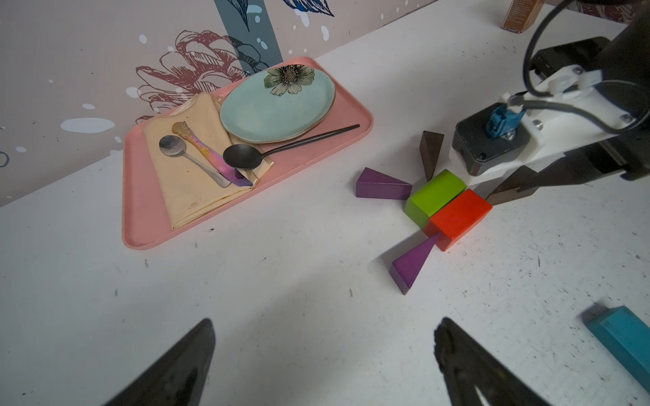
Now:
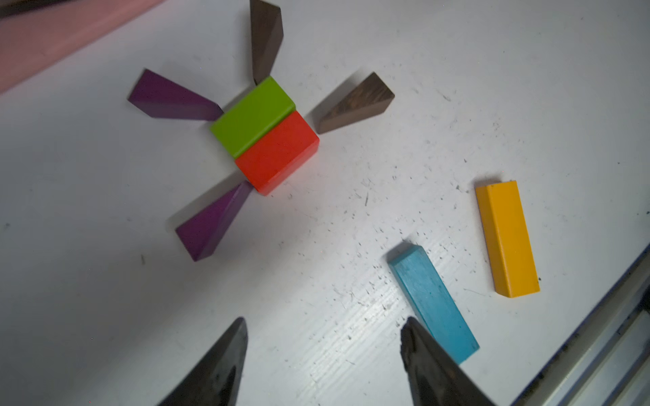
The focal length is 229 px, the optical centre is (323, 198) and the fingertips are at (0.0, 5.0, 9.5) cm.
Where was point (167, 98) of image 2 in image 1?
[379, 181]
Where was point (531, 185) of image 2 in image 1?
out of view
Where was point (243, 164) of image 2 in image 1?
[437, 221]
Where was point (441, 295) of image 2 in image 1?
out of view
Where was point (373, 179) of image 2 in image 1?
[539, 244]
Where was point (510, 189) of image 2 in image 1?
out of view
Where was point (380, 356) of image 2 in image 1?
out of view
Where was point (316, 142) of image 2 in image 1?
[489, 208]
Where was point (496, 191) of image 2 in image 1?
out of view
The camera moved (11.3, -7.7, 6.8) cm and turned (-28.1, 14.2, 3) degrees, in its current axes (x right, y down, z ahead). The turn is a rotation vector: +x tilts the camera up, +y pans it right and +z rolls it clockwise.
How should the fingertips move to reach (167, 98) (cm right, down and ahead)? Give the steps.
Match in image 1: (379, 181)
Lens distortion: small
Without the rotation = (379, 181) rotated by (28.1, -14.2, -3) degrees = (320, 53)
Parallax in x = 320 - 167 = 153 px
Pixels from centre = 320 - 323 = -3 px
Depth = (focal length * move right - pixels from centre * move ahead) / parallax = (229 * 11.3 - (-3) * 6.8) / 153 = (2587.7 - (-20.4)) / 153 = 2608.1 / 153 = 17.0 cm
Right of the camera: about -11.6 cm
Down from the camera: about -7.0 cm
Offset = (right, down, depth) - fingertips = (-11.6, -7.0, 17.0) - (0.0, 5.0, 9.5) = (-11.6, -12.0, 7.5) cm
If I closed now, would that point be between the fingertips? no
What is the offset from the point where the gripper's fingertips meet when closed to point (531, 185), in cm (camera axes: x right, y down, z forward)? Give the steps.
Match in image 1: out of view, so can't triangulate
Depth by eye: about 21.7 cm
Right of the camera: about 19.8 cm
Down from the camera: about -1.1 cm
Offset = (right, down, depth) - fingertips = (19.8, -1.1, 21.7) - (0.0, 5.0, 9.5) = (19.8, -6.1, 12.2) cm
If I closed now, would that point be between the fingertips? no
